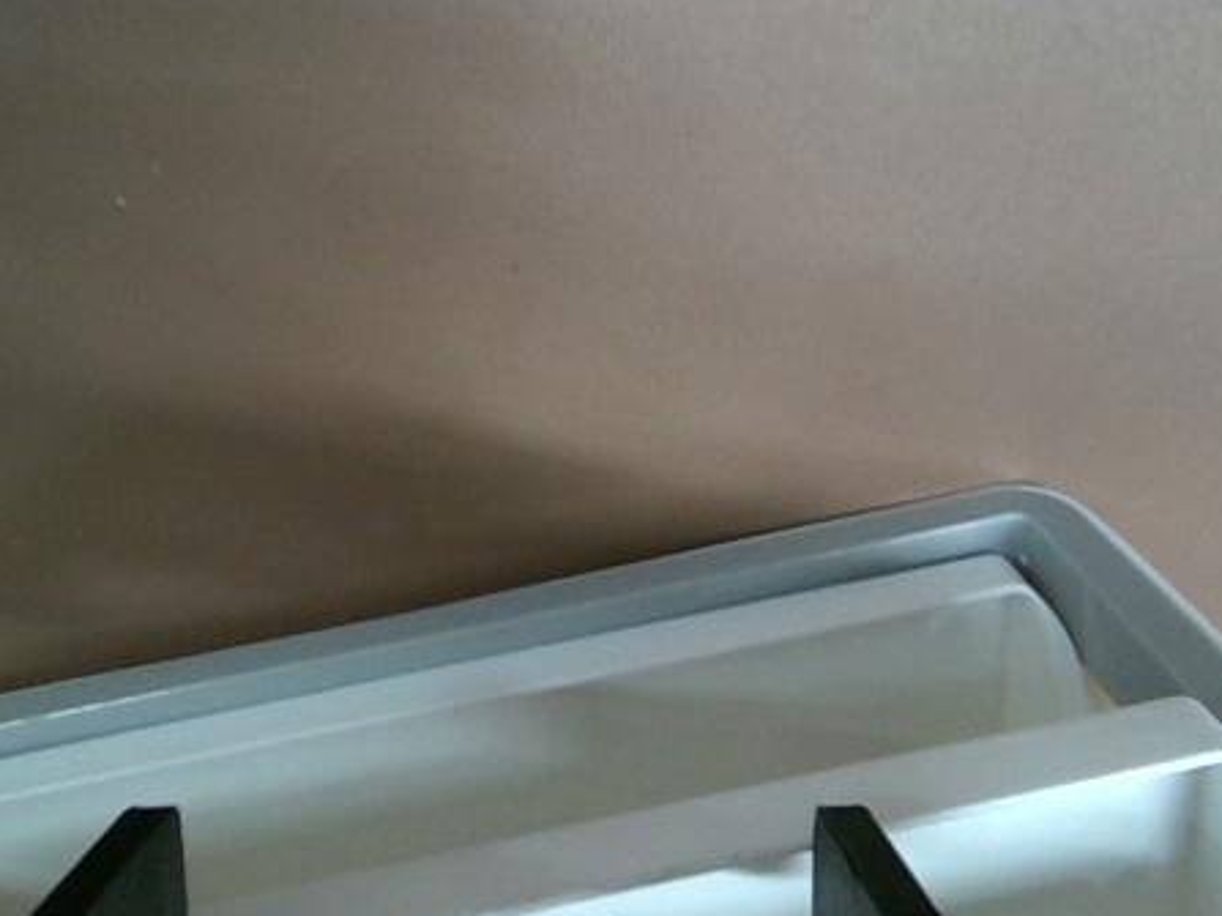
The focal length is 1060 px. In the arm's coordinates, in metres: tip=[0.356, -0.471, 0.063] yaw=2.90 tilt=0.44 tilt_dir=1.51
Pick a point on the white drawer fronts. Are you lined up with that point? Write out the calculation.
White drawer fronts: at (509, 717)
Going straight down, the gripper lands at: (505, 825)
Offset right in the picture ≈ 0.002 m
Offset up in the picture ≈ -0.013 m (measured in the arm's xy plane; from this camera angle, the point appears above the landing spot)
Picture right, in the arm's axes = (cos(yaw), sin(yaw)) = (cos(2.90), sin(2.90)) = (-0.971, 0.239)
Picture up, in the arm's axes = (-sin(yaw), cos(yaw)) = (-0.239, -0.971)
Move = offset right × picture right + offset up × picture up = 0.002 × (-0.971, 0.239) + (-0.013) × (-0.239, -0.971) = (0.001, 0.013) m
New position = tip + move = (0.356, -0.471) + (0.001, 0.013) = (0.357, -0.458) m
Length of the move = √(0.001² + 0.013²) = 0.013 m
Lined up (within 0.02 m)? 0.013 < 0.02, so yes
